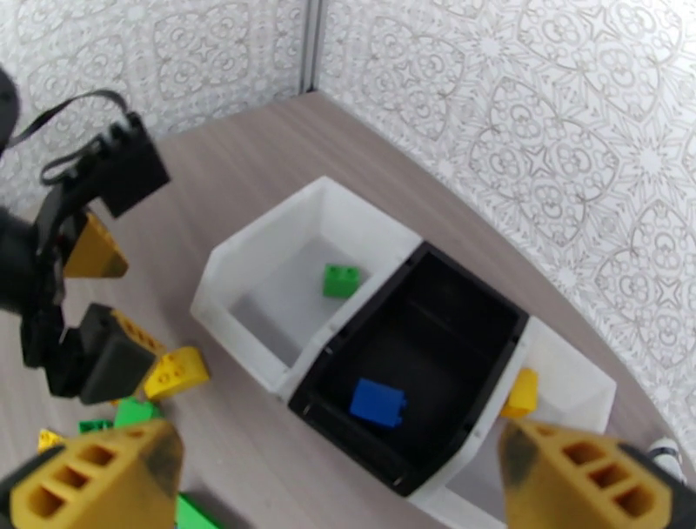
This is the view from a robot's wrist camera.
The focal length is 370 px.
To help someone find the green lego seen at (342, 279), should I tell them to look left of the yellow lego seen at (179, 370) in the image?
No
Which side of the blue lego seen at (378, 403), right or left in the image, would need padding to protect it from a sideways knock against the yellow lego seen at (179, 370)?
Left
